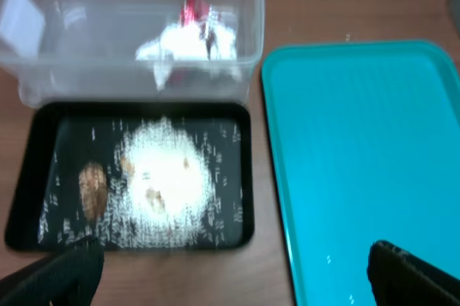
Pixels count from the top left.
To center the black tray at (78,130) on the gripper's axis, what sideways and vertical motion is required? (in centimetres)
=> left: 21.5; down: 6.6
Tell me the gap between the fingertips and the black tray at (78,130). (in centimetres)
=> 35.9
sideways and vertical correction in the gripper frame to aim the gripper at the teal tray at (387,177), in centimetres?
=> right: 20.6; down: 12.6
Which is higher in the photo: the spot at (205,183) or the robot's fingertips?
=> the spot at (205,183)
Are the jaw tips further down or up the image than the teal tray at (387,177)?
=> down
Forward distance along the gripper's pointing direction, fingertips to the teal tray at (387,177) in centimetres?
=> 25.7
